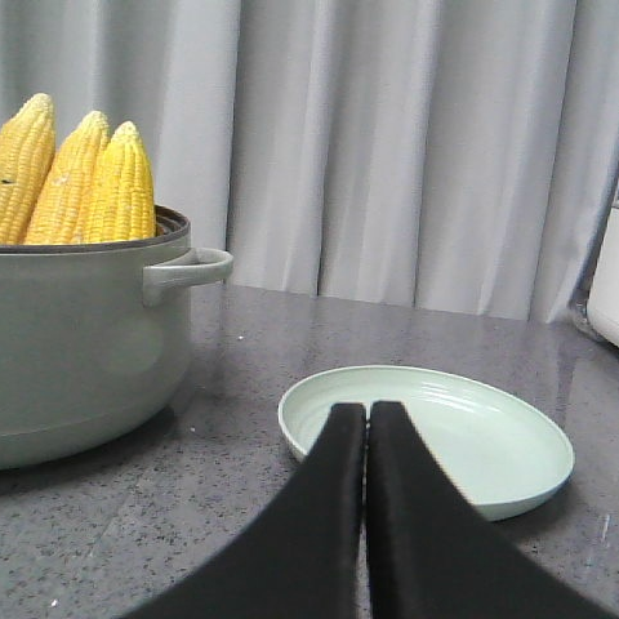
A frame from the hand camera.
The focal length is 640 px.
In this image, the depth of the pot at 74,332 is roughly 0.343 meters.
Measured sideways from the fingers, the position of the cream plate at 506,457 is 0.095 meters to the right.
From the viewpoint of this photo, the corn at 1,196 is 0.458 meters away.
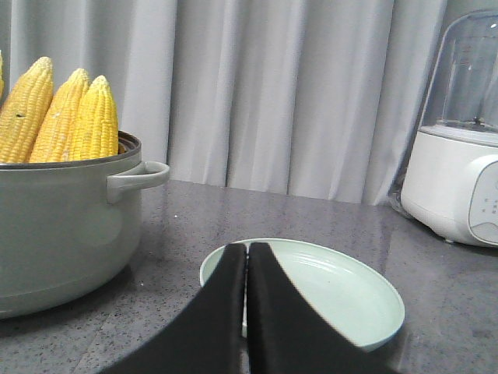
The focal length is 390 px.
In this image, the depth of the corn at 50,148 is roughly 0.405 meters.
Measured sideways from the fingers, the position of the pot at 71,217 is 0.135 meters to the left.
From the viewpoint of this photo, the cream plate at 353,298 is 0.418 meters away.
